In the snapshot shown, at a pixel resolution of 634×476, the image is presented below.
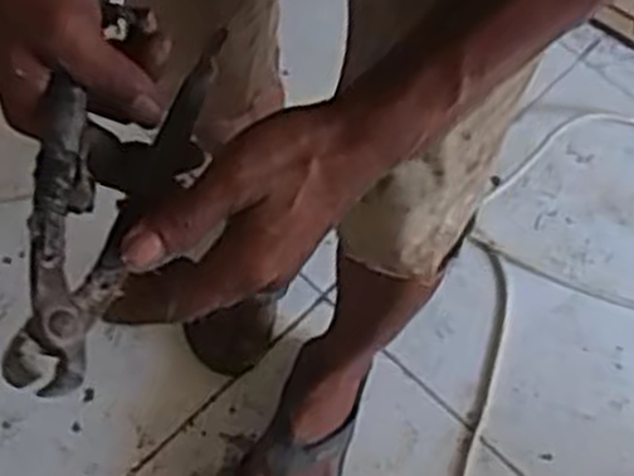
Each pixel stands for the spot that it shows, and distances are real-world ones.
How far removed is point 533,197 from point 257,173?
0.879m

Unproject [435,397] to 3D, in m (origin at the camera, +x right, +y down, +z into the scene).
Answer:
(0.130, 0.178, 1.126)

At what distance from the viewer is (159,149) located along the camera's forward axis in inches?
18.81

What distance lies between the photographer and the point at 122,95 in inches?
17.72

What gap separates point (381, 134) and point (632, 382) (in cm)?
82.0

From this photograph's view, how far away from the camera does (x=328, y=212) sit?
0.454m

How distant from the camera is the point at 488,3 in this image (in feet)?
1.395

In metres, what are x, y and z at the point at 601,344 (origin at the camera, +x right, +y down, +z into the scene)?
(0.323, 0.123, 1.178)

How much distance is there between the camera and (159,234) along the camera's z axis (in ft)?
1.399

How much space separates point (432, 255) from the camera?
67.4 centimetres

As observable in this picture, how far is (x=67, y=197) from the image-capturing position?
423 millimetres

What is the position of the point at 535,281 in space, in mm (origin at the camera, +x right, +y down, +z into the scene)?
(253, 52, 1203)

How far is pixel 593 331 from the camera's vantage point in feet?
3.883

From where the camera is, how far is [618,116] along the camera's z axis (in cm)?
129.8
